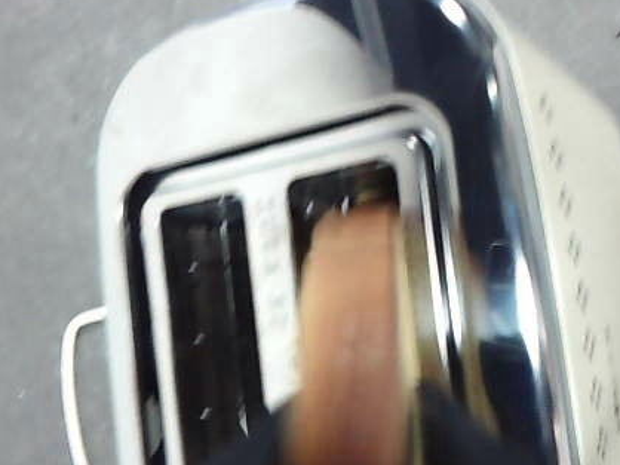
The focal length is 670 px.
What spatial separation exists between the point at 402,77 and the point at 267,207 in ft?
0.185

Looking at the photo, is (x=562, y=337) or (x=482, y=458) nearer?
(x=482, y=458)

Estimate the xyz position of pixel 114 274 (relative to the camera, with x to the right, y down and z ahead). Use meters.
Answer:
(-0.067, 0.015, 0.240)

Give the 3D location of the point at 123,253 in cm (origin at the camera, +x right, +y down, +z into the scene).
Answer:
(-6.3, 0.7, 23.7)

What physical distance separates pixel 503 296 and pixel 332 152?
0.205 ft

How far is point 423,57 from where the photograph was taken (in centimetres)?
17.1

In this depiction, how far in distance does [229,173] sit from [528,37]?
199 mm

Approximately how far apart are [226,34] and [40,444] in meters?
0.461

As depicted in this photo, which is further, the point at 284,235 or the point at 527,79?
the point at 284,235

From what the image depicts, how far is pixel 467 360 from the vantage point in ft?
0.529

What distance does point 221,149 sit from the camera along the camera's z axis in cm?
21.0

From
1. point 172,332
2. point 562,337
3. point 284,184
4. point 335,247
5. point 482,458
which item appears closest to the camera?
point 482,458

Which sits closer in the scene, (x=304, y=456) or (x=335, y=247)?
(x=304, y=456)

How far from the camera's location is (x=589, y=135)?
0.765 feet

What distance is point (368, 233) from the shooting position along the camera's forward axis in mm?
140

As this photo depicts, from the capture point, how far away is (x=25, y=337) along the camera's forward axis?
57.0cm

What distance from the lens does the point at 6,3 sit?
1.915ft

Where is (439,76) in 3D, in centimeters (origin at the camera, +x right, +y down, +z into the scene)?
(3.2, -3.9, 16.8)

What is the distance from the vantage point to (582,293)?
18.3cm

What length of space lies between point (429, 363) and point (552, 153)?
0.068m

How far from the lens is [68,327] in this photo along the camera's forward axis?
0.538 meters

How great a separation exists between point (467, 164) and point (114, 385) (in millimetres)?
148

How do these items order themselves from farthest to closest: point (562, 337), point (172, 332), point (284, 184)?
1. point (172, 332)
2. point (284, 184)
3. point (562, 337)
